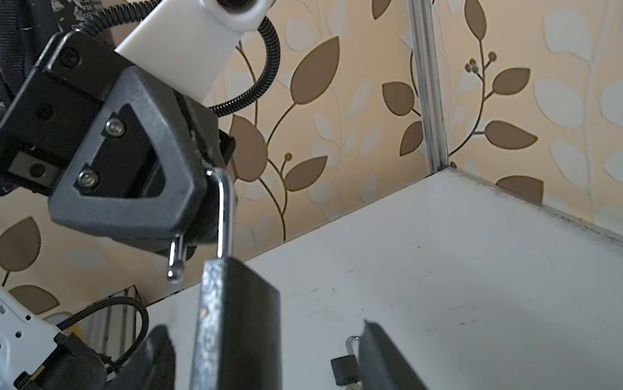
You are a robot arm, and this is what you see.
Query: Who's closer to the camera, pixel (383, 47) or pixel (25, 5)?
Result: The closer one is pixel (25, 5).
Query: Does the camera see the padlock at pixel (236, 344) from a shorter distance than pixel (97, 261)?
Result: Yes.
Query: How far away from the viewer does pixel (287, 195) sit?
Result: I'd estimate 81.6 cm.
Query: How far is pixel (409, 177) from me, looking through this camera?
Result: 94.0 cm from the camera.
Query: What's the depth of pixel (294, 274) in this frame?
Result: It's 67.9 cm away.
